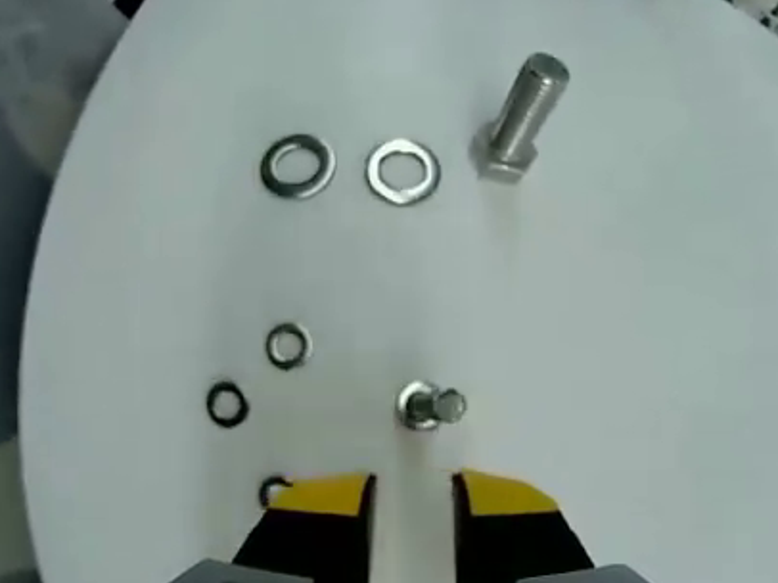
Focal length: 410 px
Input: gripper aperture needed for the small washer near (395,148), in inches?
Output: Just about 1.3 in.
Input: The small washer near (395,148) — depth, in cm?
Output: 18.7 cm or so.
